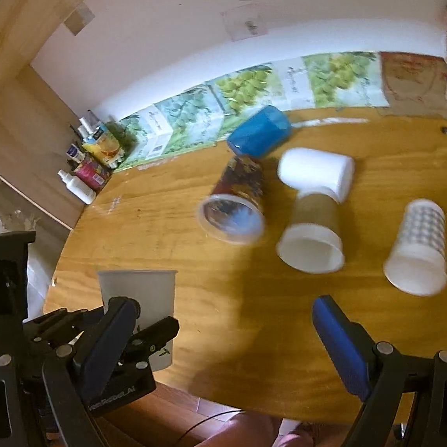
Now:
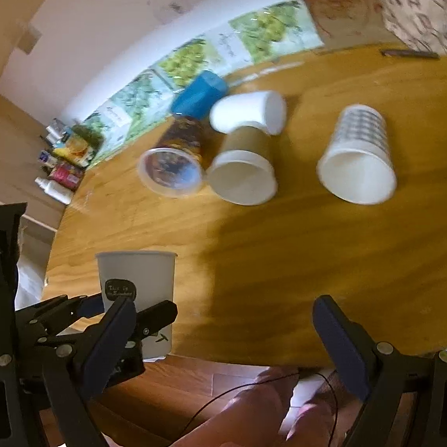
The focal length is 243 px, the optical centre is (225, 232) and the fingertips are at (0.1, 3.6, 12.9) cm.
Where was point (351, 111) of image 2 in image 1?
[422, 208]
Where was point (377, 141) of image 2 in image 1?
[442, 248]
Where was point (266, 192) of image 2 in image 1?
[330, 266]
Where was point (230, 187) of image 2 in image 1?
[298, 255]
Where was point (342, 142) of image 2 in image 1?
[415, 245]
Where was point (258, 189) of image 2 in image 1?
[323, 262]
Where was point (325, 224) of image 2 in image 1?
[375, 306]
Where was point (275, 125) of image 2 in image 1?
[343, 193]
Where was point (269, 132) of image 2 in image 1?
[338, 201]
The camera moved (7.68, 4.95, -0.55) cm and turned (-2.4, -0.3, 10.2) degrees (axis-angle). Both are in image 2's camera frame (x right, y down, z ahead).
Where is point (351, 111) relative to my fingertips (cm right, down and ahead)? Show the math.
Match in image 1: (422, 208)
Lens distortion: too large to triangulate
Depth: about 19.8 cm
Right of the camera: about 12.7 cm
Down from the camera: about -12.2 cm
From the fingertips = (right, down, depth) - fingertips = (12.7, -12.2, 19.8) - (0.1, 3.6, 12.9) = (12.6, -15.8, 6.9) cm
Is that point where the fingertips would close? no
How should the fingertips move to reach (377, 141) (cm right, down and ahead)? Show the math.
Match in image 1: (442, 248)
Lens distortion: too large to triangulate
Depth: about 16.6 cm
Right of the camera: about 13.0 cm
Down from the camera: about -7.7 cm
From the fingertips = (right, down, depth) - fingertips = (13.0, -7.7, 16.6) - (0.1, 3.6, 12.9) = (12.9, -11.3, 3.7) cm
Is that point where the fingertips would close? no
